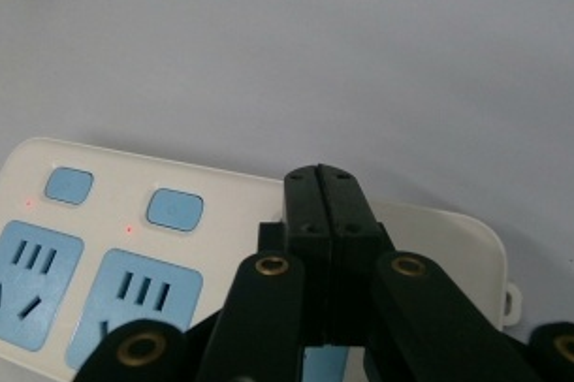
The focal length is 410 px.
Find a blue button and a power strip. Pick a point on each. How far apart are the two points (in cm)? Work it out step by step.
Blue button: pixel (175, 206), depth ≈ 12.3 cm
Power strip: pixel (111, 238), depth ≈ 12.4 cm
Gap in the image plane ≈ 2.2 cm
Depth gap = 12.4 - 12.3 = 0.1 cm
Straight-line distance = sqrt(gap in the image plane^2 + depth gap^2) = sqrt(2.2^2 + 0.1^2) = 2.2 cm
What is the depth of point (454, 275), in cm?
10.1
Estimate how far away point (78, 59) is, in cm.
19.7
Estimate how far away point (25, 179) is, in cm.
14.1
